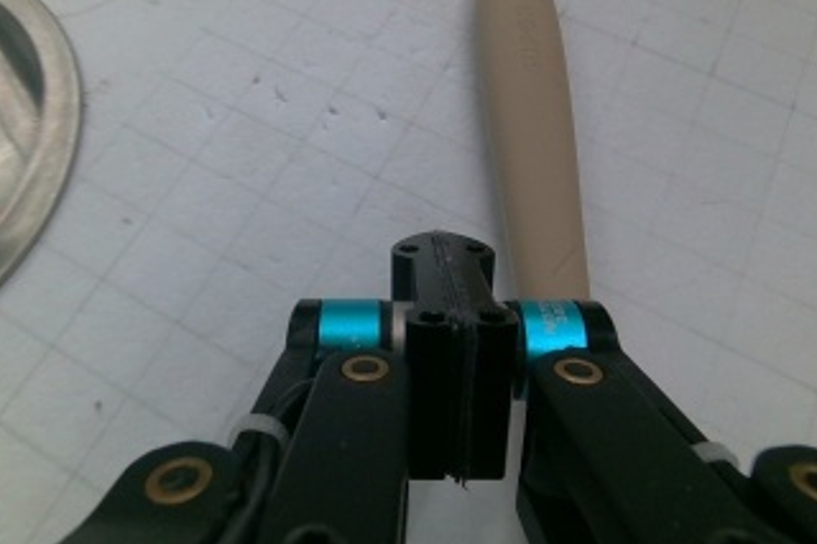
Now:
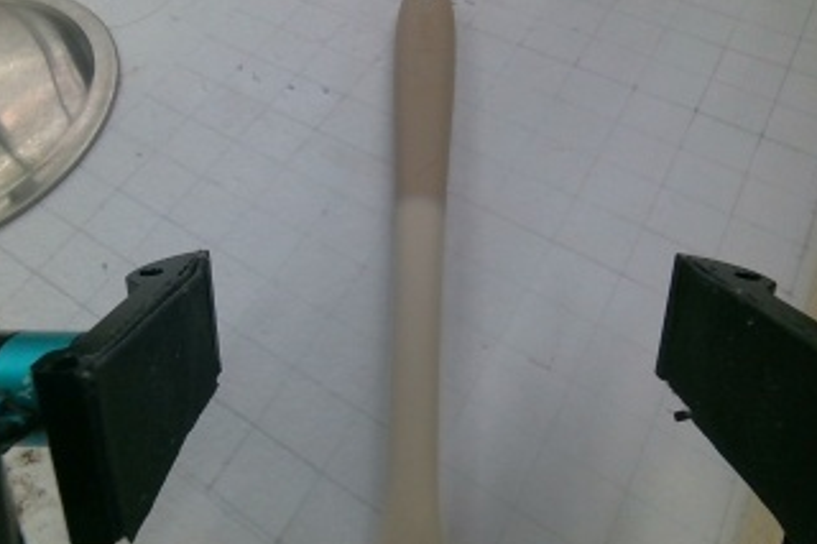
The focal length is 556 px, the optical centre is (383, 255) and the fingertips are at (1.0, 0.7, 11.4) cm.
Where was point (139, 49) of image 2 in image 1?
[106, 51]
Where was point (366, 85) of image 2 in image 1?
[437, 106]
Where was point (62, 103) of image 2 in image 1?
[7, 134]
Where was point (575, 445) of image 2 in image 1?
out of view
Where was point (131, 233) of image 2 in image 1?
[131, 350]
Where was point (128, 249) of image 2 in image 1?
[130, 376]
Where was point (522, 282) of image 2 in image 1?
[690, 408]
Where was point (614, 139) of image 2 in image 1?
[778, 185]
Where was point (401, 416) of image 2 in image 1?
out of view
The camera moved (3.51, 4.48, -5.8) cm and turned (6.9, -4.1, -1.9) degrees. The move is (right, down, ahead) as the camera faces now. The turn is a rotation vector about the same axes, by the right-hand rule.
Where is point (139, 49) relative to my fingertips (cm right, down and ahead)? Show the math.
In image 1: (106, 51)
Lens distortion: small
With the camera's turn undone = (106, 51) rotated by (-6.9, 4.1, 1.9) degrees = (168, 121)
Disparity in y = 121 - 49 = 72 px
Pixels from centre = 121 - 255 = -134 px
Depth = (focal length * move down - pixels from centre * move ahead) / disparity = (556 * 4.48 - (-134) * (-5.8)) / 72 = (2490.88 - 777.2) / 72 = 1713.68 / 72 = 23.8 cm
Right of the camera = (x - centre x) * depth / focal length = (139 - 383) * 23.8 / 556 = -10.4 cm
Down from the camera = (y - centre y) * depth / focal length = (49 - 255) * 23.8 / 556 = -8.8 cm
Offset = (right, down, depth) - fingertips = (-10.4, -8.8, 23.8) - (1.0, 0.7, 11.4) = (-11.4, -9.5, 12.4) cm
Would the fingertips close on that exact spot? no
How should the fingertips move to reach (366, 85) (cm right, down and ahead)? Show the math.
In image 1: (437, 106)
Lens distortion: small
With the camera's turn undone = (437, 106) rotated by (-6.9, 4.1, 1.9) degrees = (479, 177)
Disparity in x = 479 - 366 = 113 px
Pixels from centre = 479 - 383 = 96 px
Depth = (focal length * move right - pixels from centre * move ahead) / disparity = (556 * 3.51 - 96 * (-5.8)) / 113 = (1951.56 - (-556.8)) / 113 = 2508.36 / 113 = 22.2 cm
Right of the camera = (x - centre x) * depth / focal length = (366 - 383) * 22.2 / 556 = -0.7 cm
Down from the camera = (y - centre y) * depth / focal length = (85 - 255) * 22.2 / 556 = -6.8 cm
Offset = (right, down, depth) - fingertips = (-0.7, -6.8, 22.2) - (1.0, 0.7, 11.4) = (-1.7, -7.5, 10.8) cm
Would the fingertips close on that exact spot? no
